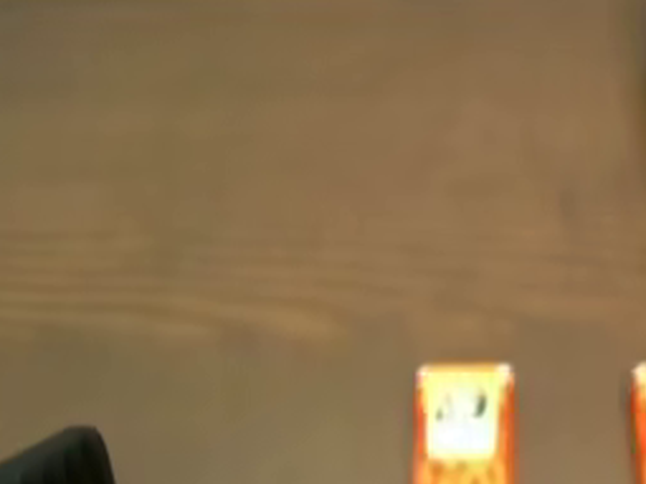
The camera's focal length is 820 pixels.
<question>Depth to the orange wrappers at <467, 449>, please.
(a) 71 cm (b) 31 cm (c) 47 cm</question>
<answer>(b) 31 cm</answer>
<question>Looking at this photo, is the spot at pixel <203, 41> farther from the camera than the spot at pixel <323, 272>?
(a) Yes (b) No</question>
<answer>(a) Yes</answer>
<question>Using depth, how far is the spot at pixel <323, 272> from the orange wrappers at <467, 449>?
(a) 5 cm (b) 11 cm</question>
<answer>(b) 11 cm</answer>
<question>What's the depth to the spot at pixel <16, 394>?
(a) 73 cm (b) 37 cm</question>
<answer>(b) 37 cm</answer>
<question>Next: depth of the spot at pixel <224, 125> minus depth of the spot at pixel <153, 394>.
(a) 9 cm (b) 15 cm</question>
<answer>(a) 9 cm</answer>
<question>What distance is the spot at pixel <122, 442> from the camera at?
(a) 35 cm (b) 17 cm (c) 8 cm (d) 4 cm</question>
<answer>(a) 35 cm</answer>
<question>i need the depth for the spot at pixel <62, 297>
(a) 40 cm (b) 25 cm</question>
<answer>(a) 40 cm</answer>
